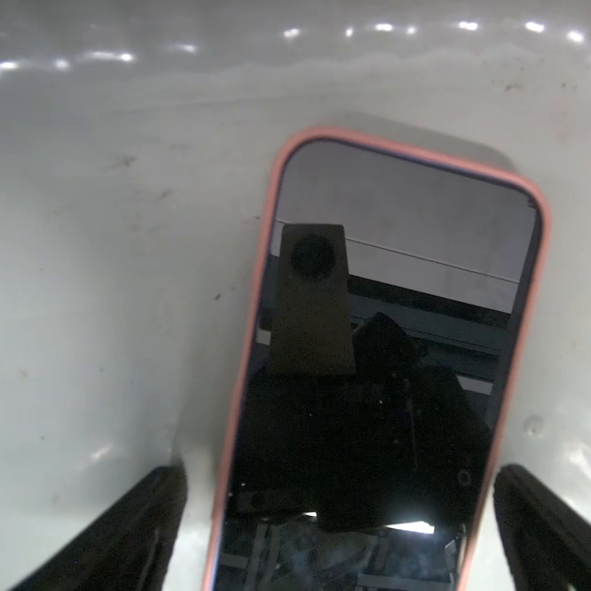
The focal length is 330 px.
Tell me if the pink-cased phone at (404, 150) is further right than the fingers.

yes

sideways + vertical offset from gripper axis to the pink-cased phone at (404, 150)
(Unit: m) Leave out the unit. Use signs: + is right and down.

[0.018, -0.081]

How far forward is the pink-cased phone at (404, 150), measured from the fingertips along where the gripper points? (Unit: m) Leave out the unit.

0.028

